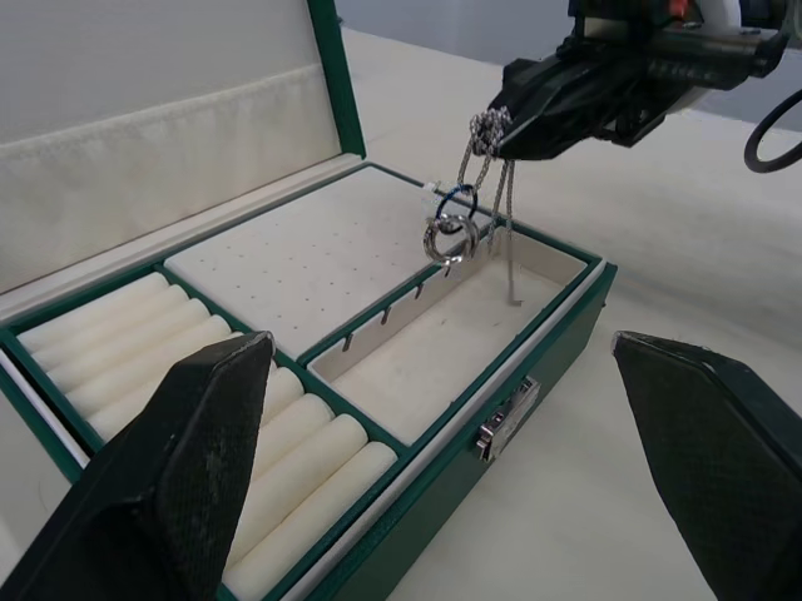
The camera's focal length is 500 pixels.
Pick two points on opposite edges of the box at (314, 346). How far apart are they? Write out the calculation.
Physical size ~ 22.6 cm
Endpoints: (77, 126), (468, 490)
Size in the image = sqrt((468 - 77)**2 + (490 - 126)**2) = 534 px
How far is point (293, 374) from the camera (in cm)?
17.9
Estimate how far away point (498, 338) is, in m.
0.218
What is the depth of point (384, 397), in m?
0.193
